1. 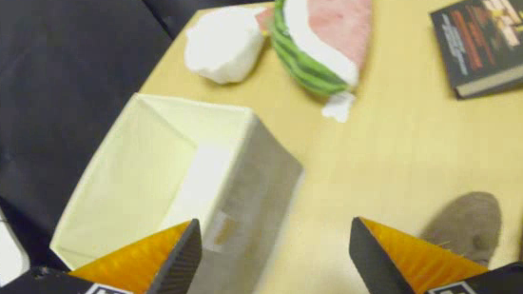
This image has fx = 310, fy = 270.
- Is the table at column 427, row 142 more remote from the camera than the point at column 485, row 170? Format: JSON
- {"estimate": true}
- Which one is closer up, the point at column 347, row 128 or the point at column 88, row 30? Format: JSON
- {"estimate": "point at column 347, row 128"}
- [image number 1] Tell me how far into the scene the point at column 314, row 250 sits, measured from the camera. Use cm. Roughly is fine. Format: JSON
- {"estimate_cm": 36}
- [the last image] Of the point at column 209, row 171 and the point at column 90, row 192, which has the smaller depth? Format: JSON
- {"estimate": "point at column 90, row 192"}
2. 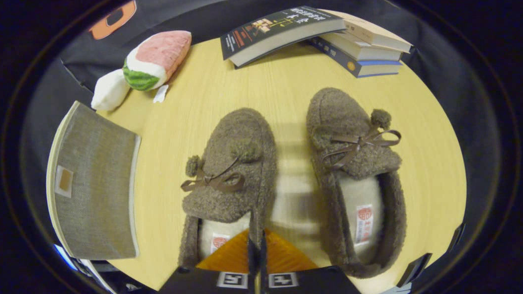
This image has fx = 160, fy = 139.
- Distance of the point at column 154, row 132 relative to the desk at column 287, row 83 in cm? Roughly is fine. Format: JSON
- {"estimate_cm": 26}
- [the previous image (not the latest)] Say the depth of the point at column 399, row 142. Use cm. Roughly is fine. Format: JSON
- {"estimate_cm": 38}
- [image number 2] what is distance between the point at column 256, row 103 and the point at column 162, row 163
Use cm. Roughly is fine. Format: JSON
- {"estimate_cm": 18}
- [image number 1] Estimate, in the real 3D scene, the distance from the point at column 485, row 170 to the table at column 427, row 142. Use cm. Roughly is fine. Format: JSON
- {"estimate_cm": 9}
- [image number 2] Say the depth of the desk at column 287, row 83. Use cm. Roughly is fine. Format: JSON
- {"estimate_cm": 26}
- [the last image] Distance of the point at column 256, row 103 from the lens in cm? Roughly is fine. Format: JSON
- {"estimate_cm": 24}
